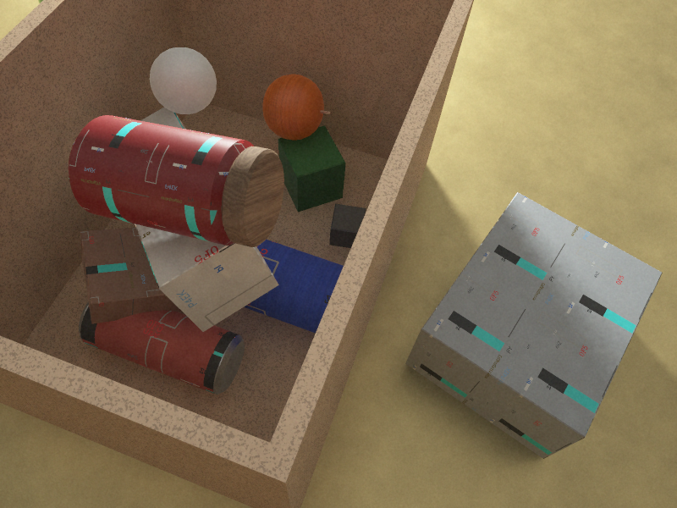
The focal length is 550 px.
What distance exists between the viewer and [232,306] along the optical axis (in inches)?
16.52

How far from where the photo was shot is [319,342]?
0.283 metres

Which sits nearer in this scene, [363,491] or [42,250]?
[363,491]

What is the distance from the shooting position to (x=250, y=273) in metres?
0.405

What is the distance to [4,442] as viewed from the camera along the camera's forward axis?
0.457 metres

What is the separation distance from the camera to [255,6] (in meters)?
0.520

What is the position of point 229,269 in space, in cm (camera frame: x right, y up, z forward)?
(-7.8, -1.1, 39.3)

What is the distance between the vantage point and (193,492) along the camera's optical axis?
445 millimetres

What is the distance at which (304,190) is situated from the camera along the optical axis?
22.00 inches

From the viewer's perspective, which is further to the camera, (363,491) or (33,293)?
(33,293)

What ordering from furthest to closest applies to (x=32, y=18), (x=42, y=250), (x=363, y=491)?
(x=42, y=250)
(x=363, y=491)
(x=32, y=18)

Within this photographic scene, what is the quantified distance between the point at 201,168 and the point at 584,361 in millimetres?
324

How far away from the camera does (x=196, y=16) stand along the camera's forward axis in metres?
0.556

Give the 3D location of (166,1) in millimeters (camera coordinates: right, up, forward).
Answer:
(-169, 247, 537)

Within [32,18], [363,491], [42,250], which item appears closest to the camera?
[32,18]

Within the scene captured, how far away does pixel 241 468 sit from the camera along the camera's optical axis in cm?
26.1

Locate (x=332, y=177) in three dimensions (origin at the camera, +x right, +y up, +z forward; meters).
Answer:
(-0.006, 0.078, 0.560)

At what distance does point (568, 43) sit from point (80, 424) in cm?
74.6

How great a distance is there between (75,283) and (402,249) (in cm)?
32.6

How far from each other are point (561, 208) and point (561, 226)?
0.413 feet

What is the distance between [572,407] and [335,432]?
193 millimetres

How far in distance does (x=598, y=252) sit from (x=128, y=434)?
40.4 centimetres
